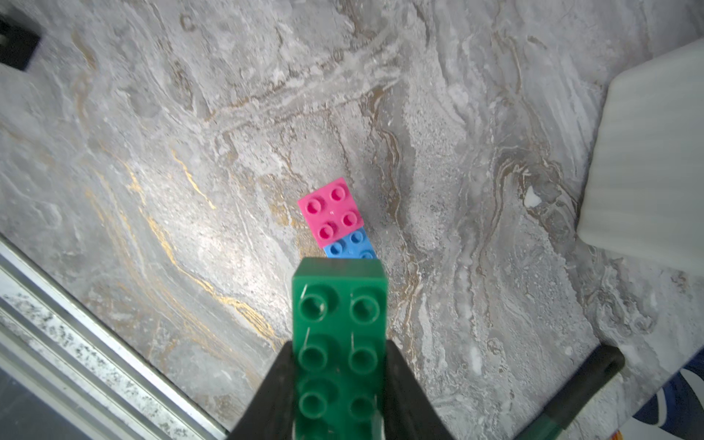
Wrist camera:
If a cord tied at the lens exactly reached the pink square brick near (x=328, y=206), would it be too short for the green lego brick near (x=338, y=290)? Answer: No.
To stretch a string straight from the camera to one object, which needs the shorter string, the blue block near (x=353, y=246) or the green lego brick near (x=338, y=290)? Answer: The green lego brick.
